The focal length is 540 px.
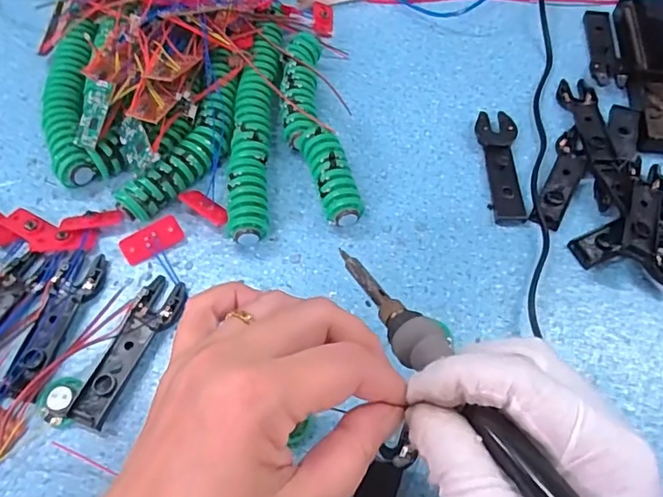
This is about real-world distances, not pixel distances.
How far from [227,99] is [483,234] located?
0.664ft

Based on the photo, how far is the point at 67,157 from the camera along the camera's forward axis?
35.9 centimetres

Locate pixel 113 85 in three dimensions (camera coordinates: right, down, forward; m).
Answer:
(-0.145, -0.108, 0.361)

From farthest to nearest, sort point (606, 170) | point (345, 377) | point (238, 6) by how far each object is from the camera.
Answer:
point (238, 6) → point (606, 170) → point (345, 377)

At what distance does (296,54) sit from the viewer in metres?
0.416

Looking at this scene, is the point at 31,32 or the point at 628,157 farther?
the point at 31,32

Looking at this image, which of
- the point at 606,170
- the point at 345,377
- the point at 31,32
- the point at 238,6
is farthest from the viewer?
the point at 31,32

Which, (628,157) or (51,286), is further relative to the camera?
(628,157)

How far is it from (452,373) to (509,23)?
1.228 feet

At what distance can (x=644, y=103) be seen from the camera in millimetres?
411

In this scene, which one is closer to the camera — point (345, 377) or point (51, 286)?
point (345, 377)

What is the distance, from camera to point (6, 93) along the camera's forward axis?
1.381 feet

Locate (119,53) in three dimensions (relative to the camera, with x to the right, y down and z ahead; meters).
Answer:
(-0.151, -0.140, 0.387)

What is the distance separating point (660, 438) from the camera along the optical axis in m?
0.293

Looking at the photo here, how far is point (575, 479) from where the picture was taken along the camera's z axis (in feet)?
0.580

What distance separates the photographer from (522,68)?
17.22 inches

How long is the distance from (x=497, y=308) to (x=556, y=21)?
0.934 ft

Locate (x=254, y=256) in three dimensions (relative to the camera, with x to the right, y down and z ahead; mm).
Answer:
(-50, 5, 351)

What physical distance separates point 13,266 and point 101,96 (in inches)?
4.87

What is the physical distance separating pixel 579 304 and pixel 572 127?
0.464ft

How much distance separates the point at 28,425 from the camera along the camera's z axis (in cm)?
29.4

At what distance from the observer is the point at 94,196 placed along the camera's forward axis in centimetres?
37.4

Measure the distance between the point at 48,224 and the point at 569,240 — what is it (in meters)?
0.345
